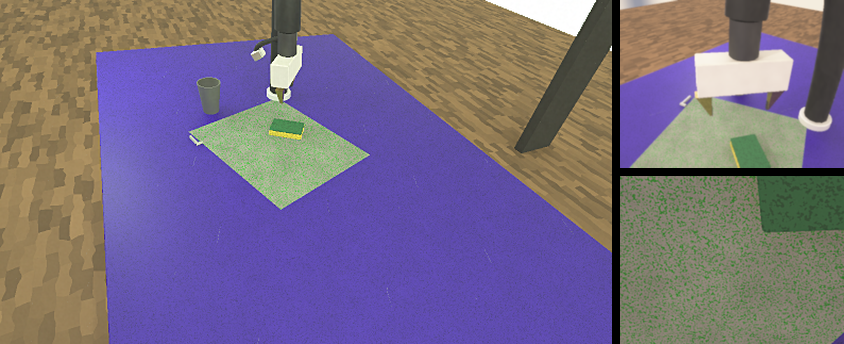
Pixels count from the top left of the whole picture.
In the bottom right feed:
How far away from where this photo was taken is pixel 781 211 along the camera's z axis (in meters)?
0.243

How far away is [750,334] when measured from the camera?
346 millimetres

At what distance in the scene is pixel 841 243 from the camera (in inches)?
11.03

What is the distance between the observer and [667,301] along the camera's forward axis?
1.095 ft

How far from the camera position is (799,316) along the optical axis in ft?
1.074

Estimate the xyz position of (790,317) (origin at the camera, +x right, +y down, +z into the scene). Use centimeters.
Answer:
(4.9, 4.8, 32.9)

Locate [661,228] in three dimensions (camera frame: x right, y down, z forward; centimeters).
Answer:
(-5.0, -2.3, 29.1)

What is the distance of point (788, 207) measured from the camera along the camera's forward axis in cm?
24.1

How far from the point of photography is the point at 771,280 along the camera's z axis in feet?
1.010

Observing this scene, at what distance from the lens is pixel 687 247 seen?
11.75 inches

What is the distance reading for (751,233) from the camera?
11.21 inches
